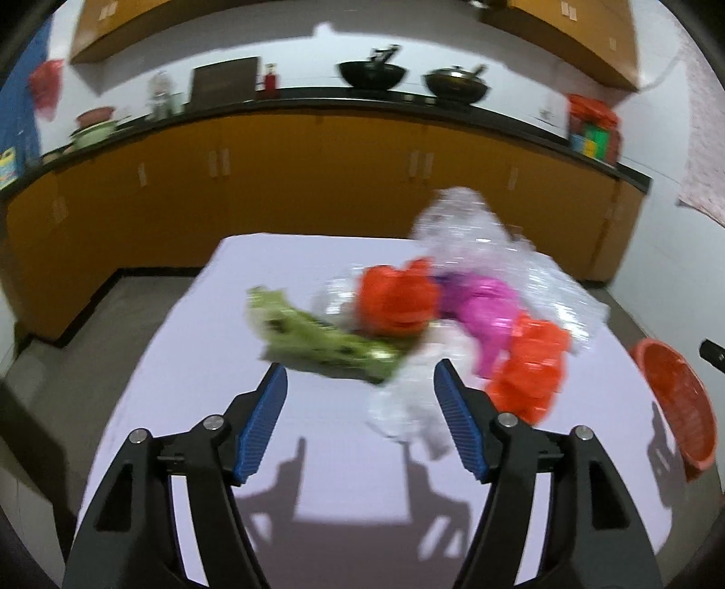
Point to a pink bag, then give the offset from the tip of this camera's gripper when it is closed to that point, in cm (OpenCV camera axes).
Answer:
[485, 306], offset (11.7, -2.3, 11.6)

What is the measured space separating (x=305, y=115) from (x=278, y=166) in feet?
0.71

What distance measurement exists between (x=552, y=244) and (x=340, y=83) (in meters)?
1.39

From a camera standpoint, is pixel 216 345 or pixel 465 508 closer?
pixel 465 508

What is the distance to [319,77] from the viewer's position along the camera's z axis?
114.1 centimetres

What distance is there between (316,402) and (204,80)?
1719mm

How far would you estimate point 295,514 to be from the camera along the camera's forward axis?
0.432 ft

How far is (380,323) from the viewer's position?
0.672 ft

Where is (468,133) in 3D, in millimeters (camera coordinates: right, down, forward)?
(403, -612, 877)

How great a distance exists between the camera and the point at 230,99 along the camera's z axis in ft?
3.60

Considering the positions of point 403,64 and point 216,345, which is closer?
point 216,345

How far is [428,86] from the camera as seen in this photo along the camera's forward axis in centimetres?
99.6

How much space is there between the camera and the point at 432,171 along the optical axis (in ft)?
3.17

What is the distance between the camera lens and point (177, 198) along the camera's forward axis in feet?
3.10

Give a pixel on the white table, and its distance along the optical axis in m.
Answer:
(190, 376), 0.205 m

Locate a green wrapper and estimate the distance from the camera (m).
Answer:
(317, 340), 0.203 m

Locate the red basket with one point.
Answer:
(680, 399)

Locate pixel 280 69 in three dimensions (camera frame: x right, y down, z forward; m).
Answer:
(-0.439, -1.211, 1.087)

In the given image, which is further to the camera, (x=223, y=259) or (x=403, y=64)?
(x=403, y=64)

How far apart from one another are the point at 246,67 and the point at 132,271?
129.7 cm

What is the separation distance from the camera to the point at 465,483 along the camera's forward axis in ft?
0.50
